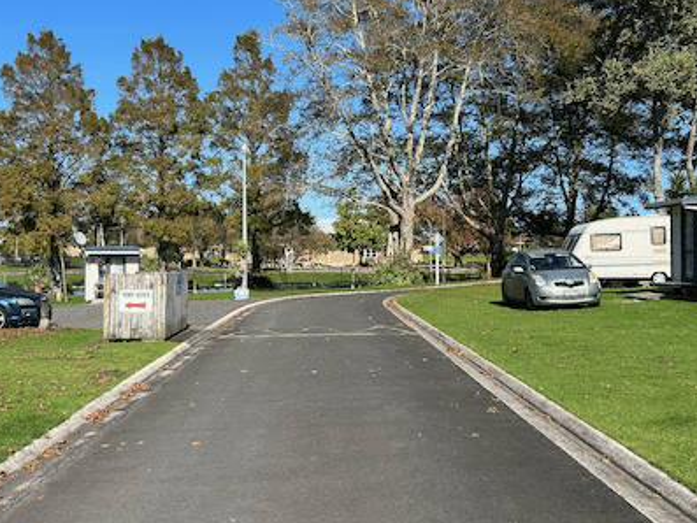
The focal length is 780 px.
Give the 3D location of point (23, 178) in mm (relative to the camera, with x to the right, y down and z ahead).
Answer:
(-17444, -4476, 41076)

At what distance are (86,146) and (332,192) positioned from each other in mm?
14281

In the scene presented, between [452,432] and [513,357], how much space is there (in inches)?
209

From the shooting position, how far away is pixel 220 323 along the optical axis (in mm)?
21055

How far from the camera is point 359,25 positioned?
43.6m

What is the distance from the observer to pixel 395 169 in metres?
47.1

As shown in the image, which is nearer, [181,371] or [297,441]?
[297,441]

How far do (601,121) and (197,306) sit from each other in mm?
29933

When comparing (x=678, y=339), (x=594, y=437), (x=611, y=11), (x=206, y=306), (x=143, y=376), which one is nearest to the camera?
(x=594, y=437)

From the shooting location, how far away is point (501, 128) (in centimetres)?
5325

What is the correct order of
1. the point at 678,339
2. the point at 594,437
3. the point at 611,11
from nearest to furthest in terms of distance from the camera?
1. the point at 594,437
2. the point at 678,339
3. the point at 611,11

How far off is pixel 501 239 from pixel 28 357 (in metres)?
44.0

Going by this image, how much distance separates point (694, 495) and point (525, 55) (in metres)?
41.8

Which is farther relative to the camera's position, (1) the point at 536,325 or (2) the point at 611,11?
(2) the point at 611,11

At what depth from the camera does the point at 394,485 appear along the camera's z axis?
597 cm

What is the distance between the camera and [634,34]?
40752mm

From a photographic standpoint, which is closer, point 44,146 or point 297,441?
point 297,441

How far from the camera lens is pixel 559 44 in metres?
45.2

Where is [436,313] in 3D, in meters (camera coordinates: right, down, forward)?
(2.62, 1.55, 23.38)

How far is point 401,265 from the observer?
46856 millimetres

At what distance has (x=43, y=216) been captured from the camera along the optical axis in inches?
1643

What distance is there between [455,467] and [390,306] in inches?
863

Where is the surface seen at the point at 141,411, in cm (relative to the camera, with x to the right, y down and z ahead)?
(-245, 177, 914)
